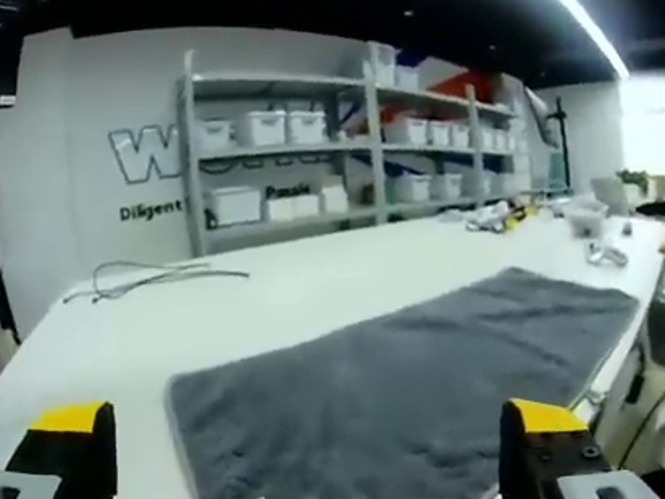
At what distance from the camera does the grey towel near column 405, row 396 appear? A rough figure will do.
Its depth is about 13 inches.
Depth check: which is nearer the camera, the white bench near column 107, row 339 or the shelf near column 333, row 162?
It's the white bench.
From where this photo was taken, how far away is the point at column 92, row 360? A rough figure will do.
It's 16 inches away.
